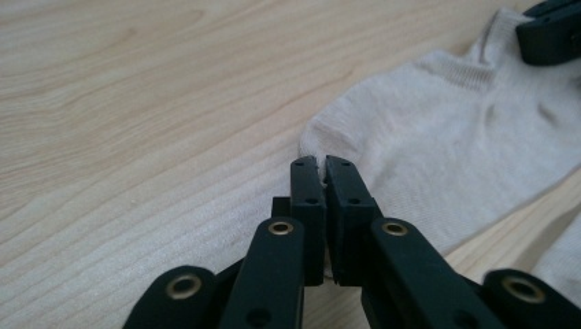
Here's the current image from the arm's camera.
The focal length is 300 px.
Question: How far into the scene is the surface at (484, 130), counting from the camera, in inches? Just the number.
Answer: 4.9

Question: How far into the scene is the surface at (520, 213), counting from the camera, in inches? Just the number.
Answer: 4.6

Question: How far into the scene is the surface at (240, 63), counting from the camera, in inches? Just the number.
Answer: 6.4

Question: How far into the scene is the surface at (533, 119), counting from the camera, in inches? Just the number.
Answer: 5.2

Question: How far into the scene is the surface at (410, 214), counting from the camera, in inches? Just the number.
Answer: 3.9

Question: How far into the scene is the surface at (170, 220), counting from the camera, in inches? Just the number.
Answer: 4.5

